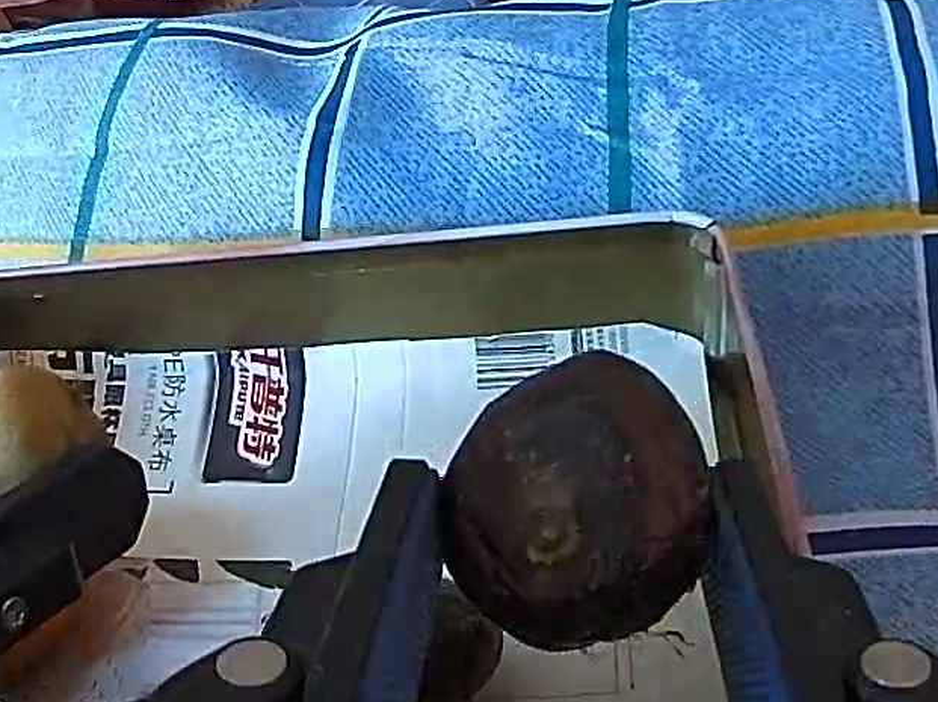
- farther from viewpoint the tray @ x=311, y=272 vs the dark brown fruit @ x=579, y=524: The tray.
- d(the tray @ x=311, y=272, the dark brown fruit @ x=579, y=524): 0.120 m.
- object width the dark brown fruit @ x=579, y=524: 0.035 m.
